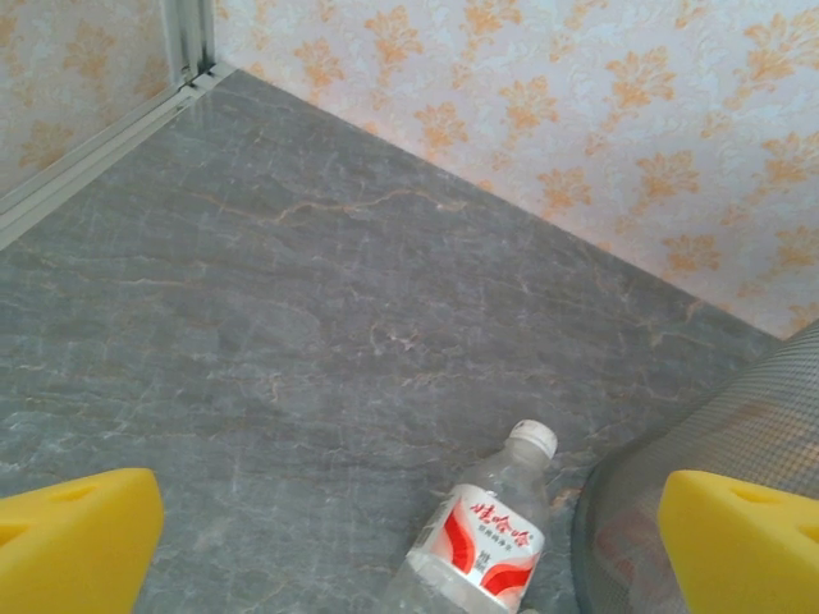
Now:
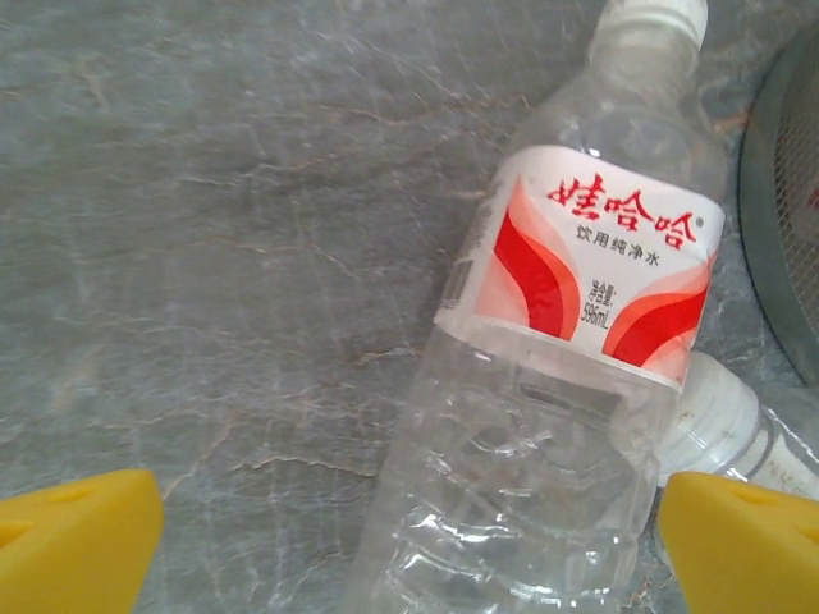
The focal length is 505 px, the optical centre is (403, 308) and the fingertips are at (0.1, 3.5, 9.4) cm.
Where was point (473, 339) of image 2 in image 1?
[425, 567]
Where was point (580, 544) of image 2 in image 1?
out of view
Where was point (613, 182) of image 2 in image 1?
[498, 509]
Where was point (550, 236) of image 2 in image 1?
[468, 525]
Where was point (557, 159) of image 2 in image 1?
[477, 492]
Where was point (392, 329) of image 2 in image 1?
[381, 555]
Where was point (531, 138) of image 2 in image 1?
[468, 480]
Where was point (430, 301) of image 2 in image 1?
[405, 545]
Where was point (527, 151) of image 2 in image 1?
[466, 485]
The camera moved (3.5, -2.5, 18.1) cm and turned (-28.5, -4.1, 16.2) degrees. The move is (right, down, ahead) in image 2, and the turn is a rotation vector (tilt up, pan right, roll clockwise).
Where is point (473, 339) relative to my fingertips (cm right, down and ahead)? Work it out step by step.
Same point in image 1: (425, 567)
Lens distortion: small
With the camera's turn undone = (425, 567) rotated by (28.5, 4.1, -16.2) degrees = (488, 281)
Disparity in y = 281 - 339 = -58 px
Pixels from centre = 281 - 308 = -27 px
Depth = (focal length * move down - pixels from centre * move ahead) / disparity = (505 * (-2.5) - (-27) * 18.1) / (-58) = (-1262.5 - (-488.7)) / (-58) = -773.8 / (-58) = 13.3 cm
Right of the camera = (x - centre x) * depth / focal length = (473 - 403) * 13.3 / 505 = 1.8 cm
Down from the camera = (y - centre y) * depth / focal length = (339 - 308) * 13.3 / 505 = 0.8 cm
From the fingertips = (right, down, depth) - fingertips = (1.8, 0.8, 13.3) - (0.1, 3.5, 9.4) = (1.7, -2.7, 3.9) cm
If I closed now, would that point be between the fingertips? no
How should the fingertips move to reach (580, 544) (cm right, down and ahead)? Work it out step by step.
Same point in image 1: out of view, so can't triangulate
Depth ~ 11.2 cm
Right of the camera = (x - centre x) * depth / focal length = (580 - 403) * 11.2 / 505 = 3.9 cm
Down from the camera = (y - centre y) * depth / focal length = (544 - 308) * 11.2 / 505 = 5.2 cm
From the fingertips = (right, down, depth) - fingertips = (3.9, 5.2, 11.2) - (0.1, 3.5, 9.4) = (3.8, 1.7, 1.8) cm
If I closed now, would that point be between the fingertips? no
